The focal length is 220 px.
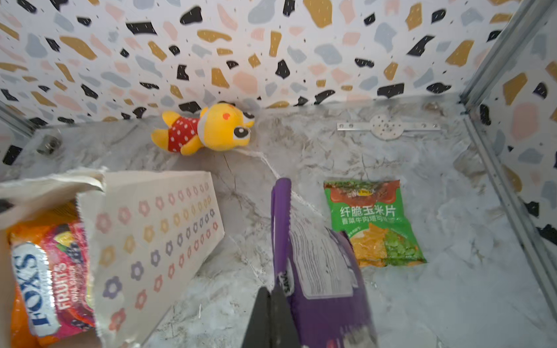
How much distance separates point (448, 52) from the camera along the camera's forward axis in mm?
442

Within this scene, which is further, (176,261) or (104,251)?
(176,261)

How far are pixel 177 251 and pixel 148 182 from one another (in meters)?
0.081

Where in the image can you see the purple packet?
[322, 283]

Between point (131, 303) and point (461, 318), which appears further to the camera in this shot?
point (461, 318)

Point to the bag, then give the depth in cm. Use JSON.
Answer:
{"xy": [150, 222], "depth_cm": 20.8}

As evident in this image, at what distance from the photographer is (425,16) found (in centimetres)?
39.2

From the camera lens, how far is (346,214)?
370mm

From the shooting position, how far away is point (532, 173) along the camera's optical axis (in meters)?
0.399

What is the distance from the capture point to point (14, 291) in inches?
8.82

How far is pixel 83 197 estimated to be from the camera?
0.144 meters

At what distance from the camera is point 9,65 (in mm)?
493

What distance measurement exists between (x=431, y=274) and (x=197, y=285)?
36.8 cm

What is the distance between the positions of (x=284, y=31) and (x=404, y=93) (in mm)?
309

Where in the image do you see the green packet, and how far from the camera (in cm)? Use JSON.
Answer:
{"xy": [373, 222], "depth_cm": 35.5}

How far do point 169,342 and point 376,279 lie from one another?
329 millimetres

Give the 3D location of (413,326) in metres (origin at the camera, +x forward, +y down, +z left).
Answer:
(0.313, 0.196, -0.184)

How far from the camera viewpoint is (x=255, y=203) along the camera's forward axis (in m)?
0.430

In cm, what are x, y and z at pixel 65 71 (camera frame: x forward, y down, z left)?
(50.5, -22.8, 50.8)

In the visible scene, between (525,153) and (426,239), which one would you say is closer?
(426,239)
